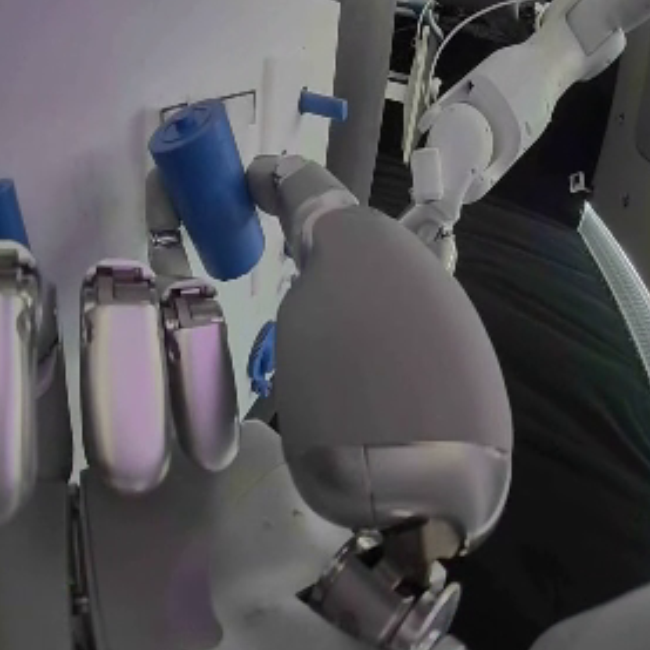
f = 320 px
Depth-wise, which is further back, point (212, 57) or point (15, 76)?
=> Point (212, 57).
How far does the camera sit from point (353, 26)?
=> 343 mm.
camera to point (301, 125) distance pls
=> 271 mm.
